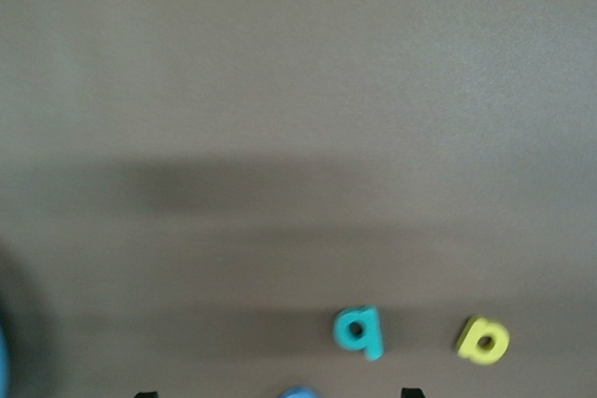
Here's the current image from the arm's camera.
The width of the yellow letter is 28 mm.
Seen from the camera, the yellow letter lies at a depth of 231 mm.
